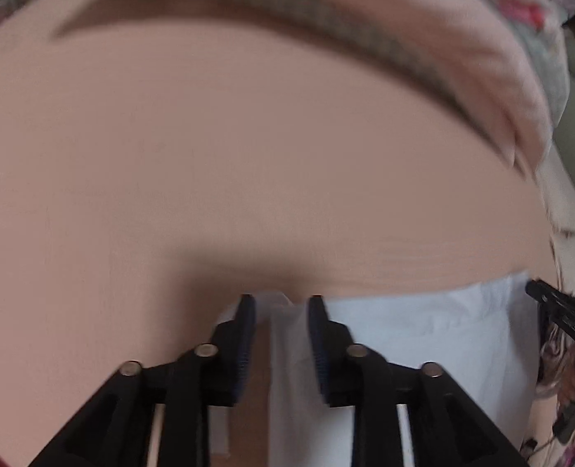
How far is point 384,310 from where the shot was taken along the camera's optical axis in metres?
0.148

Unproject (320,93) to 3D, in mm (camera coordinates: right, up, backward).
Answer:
(30, 127, -204)

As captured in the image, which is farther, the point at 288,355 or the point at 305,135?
the point at 305,135

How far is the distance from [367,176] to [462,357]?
0.561 ft

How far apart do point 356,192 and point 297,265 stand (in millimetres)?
72

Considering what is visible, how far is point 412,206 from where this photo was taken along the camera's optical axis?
0.624ft

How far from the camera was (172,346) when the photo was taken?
11.2cm

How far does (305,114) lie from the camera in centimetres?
18.8

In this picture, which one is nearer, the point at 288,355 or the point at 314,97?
the point at 288,355

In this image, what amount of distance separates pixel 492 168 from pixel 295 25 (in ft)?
1.128

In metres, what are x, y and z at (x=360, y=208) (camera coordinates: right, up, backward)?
(0.052, 0.017, -0.173)

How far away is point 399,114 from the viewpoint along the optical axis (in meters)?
0.232

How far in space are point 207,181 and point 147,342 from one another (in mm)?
99

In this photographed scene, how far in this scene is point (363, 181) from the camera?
0.182 metres

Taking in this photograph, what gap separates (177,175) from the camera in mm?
142

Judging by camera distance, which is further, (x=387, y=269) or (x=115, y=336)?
(x=387, y=269)

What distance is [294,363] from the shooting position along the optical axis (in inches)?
4.84

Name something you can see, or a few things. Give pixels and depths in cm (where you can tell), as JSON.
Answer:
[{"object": "pale blue garment", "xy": [408, 350], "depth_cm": 14.3}, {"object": "folded bedding", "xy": [325, 8]}, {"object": "pink bed", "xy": [242, 161], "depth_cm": 15.8}]
